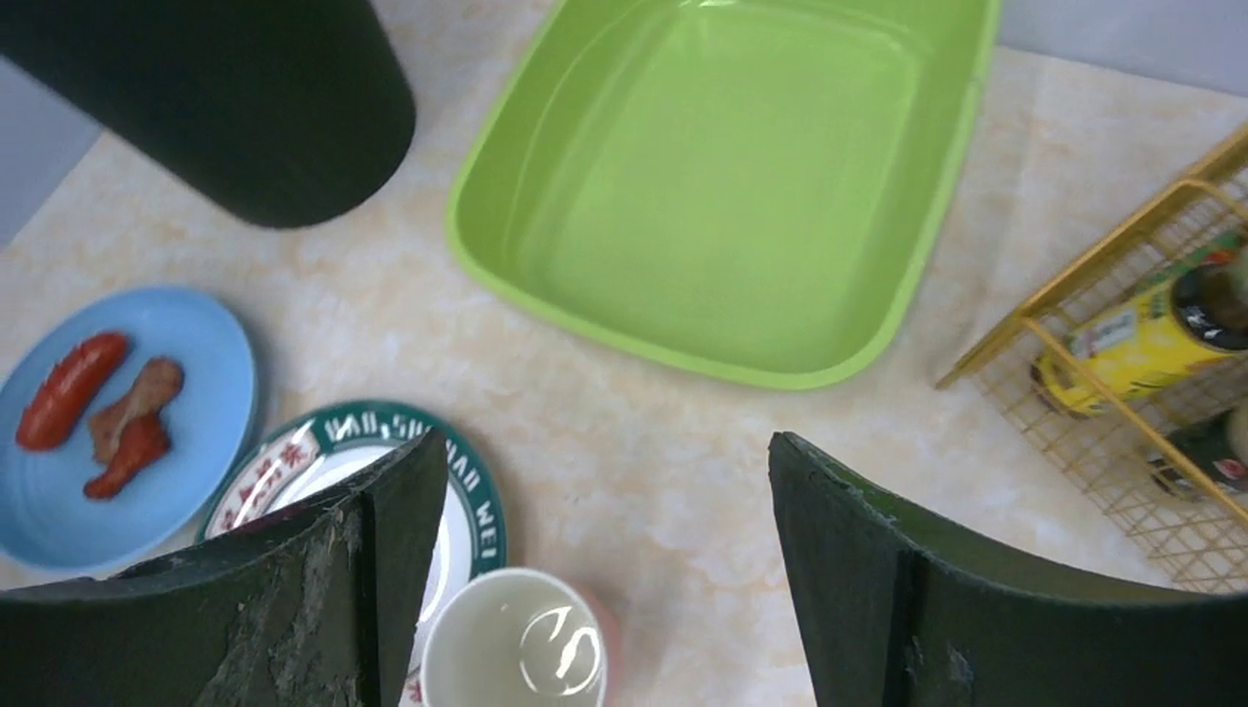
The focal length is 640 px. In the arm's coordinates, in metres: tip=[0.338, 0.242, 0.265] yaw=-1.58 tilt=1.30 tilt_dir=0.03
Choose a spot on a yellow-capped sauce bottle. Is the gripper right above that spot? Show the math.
Yellow-capped sauce bottle: pixel (1176, 327)
Spot straight below the gripper: (665, 568)
Error right in the image: about 0.213 m
Error up in the image: about 0.072 m
Image right, in the arm's axes = (cos(yaw), sin(yaw)) = (cos(-1.58), sin(-1.58)) = (-0.009, -1.000)
Image up, in the arm's axes = (-sin(yaw), cos(yaw)) = (1.000, -0.009)
Move = error right * image right + error up * image up = 0.213 * (-0.009, -1.000) + 0.072 * (1.000, -0.009) = (0.070, -0.214) m
Goal = tip + move = (0.338, 0.242) + (0.070, -0.214) = (0.408, 0.028) m
Distance to move = sqrt(0.070^2 + (-0.214)^2) = 0.225 m
Lined up (within 0.02 m)? 0.225 >= 0.02, so no
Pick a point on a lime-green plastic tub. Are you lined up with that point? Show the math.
Lime-green plastic tub: pixel (708, 177)
Spot straight below the gripper: (665, 568)
Error right in the image: about 0.039 m
Error up in the image: about 0.270 m
Image right, in the arm's axes = (cos(yaw), sin(yaw)) = (cos(-1.58), sin(-1.58)) = (-0.009, -1.000)
Image up, in the arm's axes = (-sin(yaw), cos(yaw)) = (1.000, -0.009)
Move = error right * image right + error up * image up = 0.039 * (-0.009, -1.000) + 0.270 * (1.000, -0.009) = (0.270, -0.041) m
Goal = tip + move = (0.338, 0.242) + (0.270, -0.041) = (0.608, 0.201) m
Distance to move = sqrt(0.270^2 + (-0.041)^2) = 0.273 m
Lined up (within 0.02 m)? 0.273 >= 0.02, so no
